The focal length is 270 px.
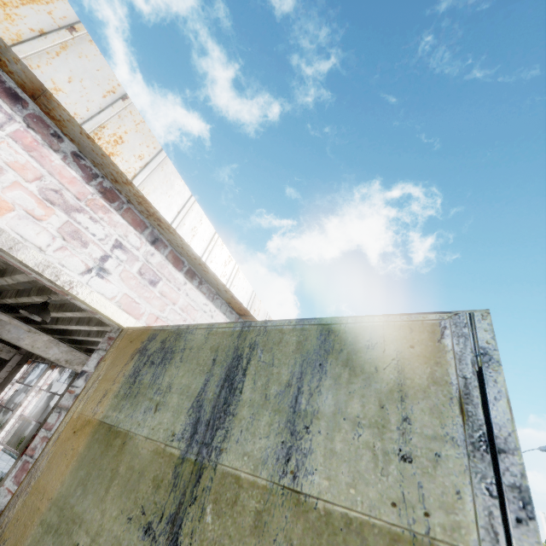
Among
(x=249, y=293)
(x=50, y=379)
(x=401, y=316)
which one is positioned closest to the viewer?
(x=401, y=316)

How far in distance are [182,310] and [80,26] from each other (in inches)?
106

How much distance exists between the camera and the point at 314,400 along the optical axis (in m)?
1.19

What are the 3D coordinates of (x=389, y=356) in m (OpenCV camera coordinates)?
(0.49, 0.35, 1.14)

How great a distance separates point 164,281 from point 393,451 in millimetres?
2693

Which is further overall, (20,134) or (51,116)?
(51,116)

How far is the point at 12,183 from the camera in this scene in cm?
198

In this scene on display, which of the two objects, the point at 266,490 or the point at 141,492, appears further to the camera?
the point at 141,492

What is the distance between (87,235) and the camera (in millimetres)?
2385

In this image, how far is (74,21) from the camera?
7.22ft

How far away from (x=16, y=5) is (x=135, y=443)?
9.86ft

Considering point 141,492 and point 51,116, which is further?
point 51,116

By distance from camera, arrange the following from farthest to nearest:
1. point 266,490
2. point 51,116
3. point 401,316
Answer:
point 51,116 → point 401,316 → point 266,490

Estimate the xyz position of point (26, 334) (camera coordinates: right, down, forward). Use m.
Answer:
(-5.62, 1.41, 6.21)

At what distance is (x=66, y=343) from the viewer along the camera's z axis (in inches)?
298

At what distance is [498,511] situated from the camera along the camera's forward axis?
74 cm

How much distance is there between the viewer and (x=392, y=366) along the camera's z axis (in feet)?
3.65

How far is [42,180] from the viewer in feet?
7.00

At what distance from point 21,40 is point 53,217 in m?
1.21

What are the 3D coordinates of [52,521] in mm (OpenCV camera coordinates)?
(-1231, 1389, 1524)

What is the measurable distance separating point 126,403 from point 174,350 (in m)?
0.45

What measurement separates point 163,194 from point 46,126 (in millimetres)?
994

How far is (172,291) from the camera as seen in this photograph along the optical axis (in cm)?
311
